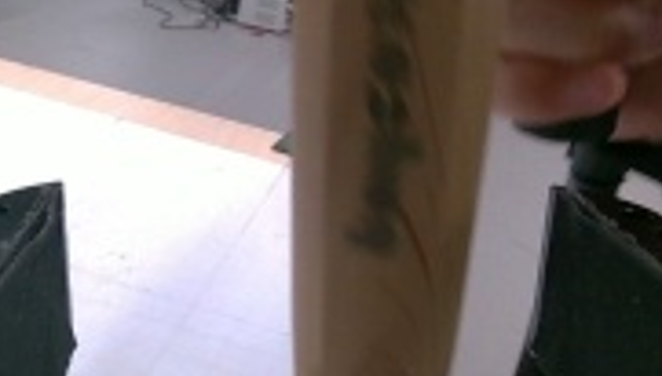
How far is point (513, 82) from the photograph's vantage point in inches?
7.09

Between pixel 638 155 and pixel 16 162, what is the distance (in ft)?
1.204

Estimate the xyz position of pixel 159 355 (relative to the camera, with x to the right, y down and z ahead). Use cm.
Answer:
(-7.6, 7.4, 34.1)

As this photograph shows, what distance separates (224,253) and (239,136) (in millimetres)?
187

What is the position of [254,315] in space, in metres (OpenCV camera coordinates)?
(-0.038, 0.062, 0.385)

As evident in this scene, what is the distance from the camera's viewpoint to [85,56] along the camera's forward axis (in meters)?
2.672

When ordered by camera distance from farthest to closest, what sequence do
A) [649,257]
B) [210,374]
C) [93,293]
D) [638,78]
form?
[93,293] > [210,374] > [638,78] > [649,257]

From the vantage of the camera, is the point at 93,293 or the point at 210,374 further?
the point at 93,293

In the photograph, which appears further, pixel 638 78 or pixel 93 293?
pixel 93 293

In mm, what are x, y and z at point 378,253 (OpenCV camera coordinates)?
(6, 9, 108)

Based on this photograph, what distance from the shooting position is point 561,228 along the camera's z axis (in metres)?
0.102

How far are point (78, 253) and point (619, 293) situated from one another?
34.9 cm

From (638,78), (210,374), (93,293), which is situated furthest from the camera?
(93,293)

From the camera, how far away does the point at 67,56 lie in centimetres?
262.9

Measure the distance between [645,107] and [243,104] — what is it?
2.407 meters

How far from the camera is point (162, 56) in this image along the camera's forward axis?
2.851 meters

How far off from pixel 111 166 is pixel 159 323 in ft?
0.548

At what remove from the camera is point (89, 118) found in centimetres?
55.8

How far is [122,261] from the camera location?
40.1 centimetres

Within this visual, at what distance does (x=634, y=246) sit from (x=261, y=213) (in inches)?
15.92

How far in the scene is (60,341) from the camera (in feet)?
0.300

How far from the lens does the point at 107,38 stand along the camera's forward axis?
113.77 inches
